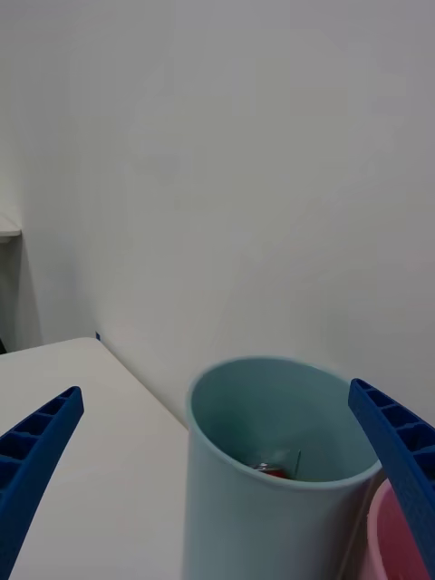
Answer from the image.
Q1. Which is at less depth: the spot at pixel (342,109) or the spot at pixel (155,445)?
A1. the spot at pixel (342,109)

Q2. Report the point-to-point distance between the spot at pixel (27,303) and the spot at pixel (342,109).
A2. roughly 1.292 m

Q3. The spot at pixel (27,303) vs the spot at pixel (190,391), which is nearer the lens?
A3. the spot at pixel (190,391)

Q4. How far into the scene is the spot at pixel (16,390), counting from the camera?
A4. roughly 0.632 m

